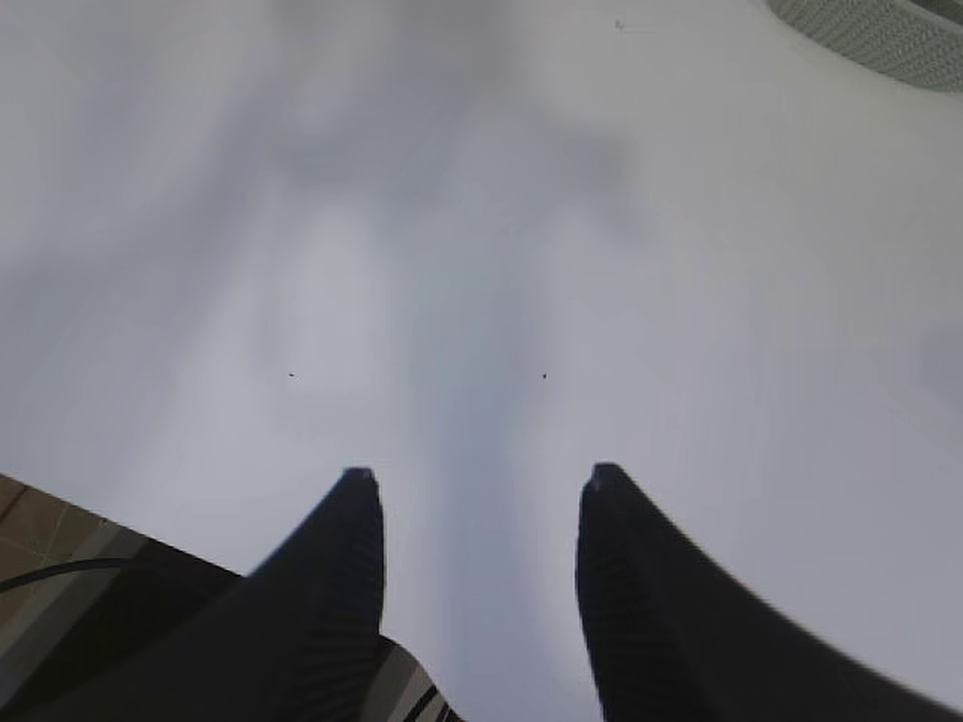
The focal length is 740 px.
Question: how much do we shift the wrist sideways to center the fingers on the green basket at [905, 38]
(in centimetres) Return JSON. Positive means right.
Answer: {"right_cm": 19.1}

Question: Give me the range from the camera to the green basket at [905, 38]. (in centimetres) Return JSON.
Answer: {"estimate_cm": 32.4}

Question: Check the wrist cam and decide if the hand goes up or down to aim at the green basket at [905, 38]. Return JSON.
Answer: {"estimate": "up"}

